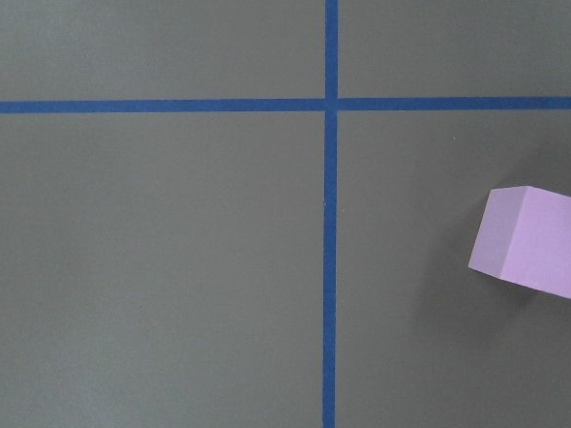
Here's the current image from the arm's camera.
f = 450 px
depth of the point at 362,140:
37 cm.
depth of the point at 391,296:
37 cm.
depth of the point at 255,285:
38 cm.
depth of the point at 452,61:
37 cm.
